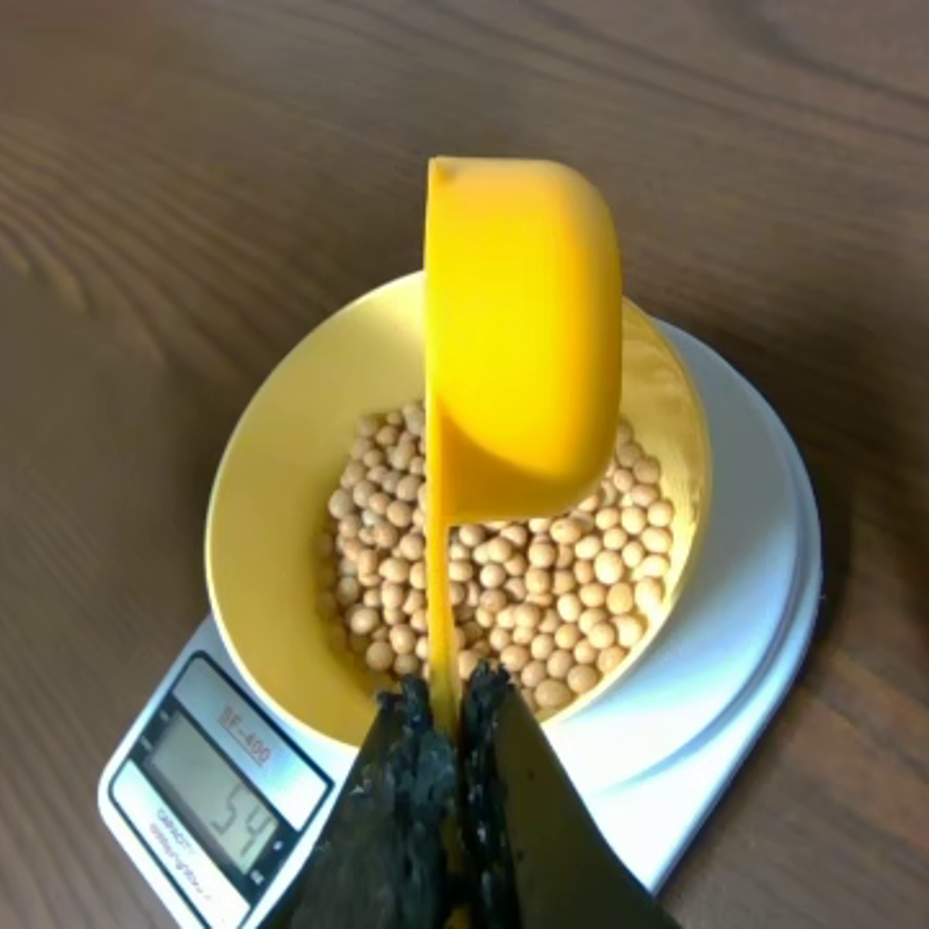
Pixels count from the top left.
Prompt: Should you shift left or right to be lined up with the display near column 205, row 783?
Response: left

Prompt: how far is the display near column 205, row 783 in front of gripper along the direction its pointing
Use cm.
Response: 11.5 cm

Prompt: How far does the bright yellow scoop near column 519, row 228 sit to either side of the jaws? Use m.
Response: right: 0.013 m

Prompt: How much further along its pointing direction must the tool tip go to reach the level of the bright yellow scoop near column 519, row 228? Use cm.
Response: 4.7 cm

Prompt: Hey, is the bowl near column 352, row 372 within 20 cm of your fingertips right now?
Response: yes

